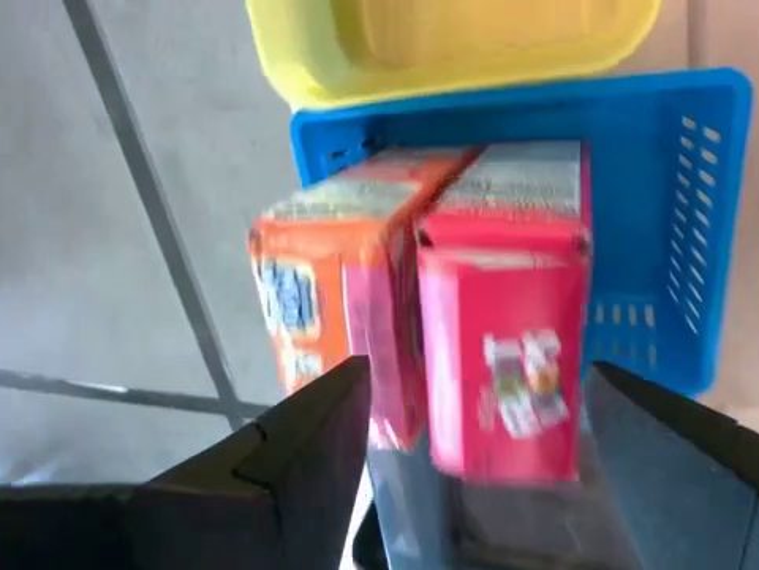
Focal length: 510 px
Query: Would the blue tray at (682, 189) be left of centre in a horizontally flipped copy of this image?
Result: yes
Query: After the wrist spins the camera 360 degrees about its viewing axis, where does the blue tray at (682, 189) appear, right or left?
Result: right
